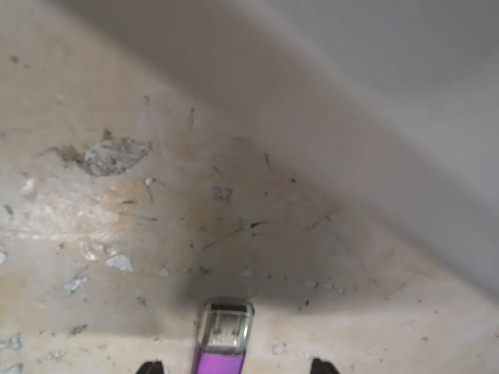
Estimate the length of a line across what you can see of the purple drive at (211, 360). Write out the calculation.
Actual span ≈ 1.7 cm
Endpoints: (194, 357), (242, 367)
Apparent span = √((242 − 194)² + (367 − 357)²) = 49 px
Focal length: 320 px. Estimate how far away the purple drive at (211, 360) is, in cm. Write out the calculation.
Distance from the camera = focal length × actual span ÷ apparent span = 320 × 1.7 ÷ 49 = 11.1 cm
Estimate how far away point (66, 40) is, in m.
0.07
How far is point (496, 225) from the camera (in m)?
0.11
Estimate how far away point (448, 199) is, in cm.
10.1
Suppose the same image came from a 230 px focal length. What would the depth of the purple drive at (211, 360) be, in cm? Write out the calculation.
Distance from the camera = focal length × actual span ÷ apparent span = 230 × 1.7 ÷ 49 = 8.0 cm
